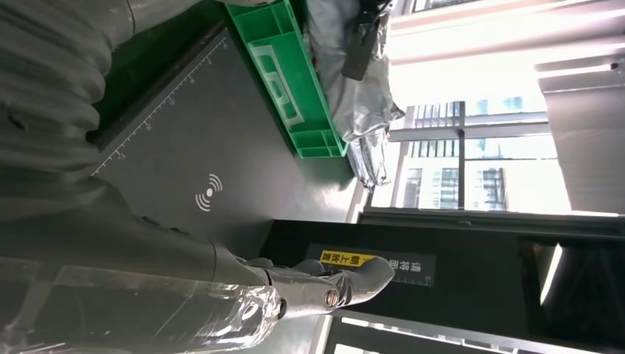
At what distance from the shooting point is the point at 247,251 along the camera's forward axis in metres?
0.541
